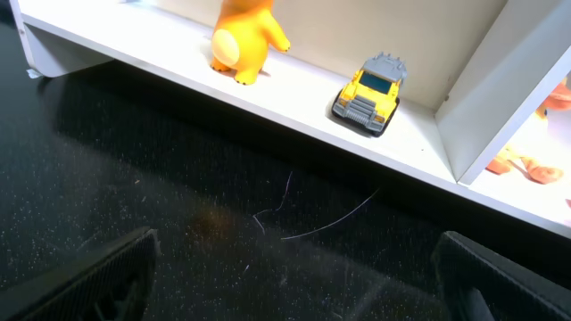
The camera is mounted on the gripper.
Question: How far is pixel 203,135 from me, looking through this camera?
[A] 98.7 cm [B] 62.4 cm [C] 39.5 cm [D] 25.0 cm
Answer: [C]

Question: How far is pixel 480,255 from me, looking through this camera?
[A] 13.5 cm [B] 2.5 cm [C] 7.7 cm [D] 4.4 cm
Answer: [C]

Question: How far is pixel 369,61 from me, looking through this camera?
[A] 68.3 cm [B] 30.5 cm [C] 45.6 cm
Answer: [B]

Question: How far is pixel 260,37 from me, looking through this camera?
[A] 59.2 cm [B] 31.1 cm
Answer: [B]

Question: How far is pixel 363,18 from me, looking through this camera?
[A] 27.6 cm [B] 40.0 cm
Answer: [B]

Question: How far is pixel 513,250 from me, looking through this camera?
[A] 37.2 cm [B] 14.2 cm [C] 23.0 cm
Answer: [A]

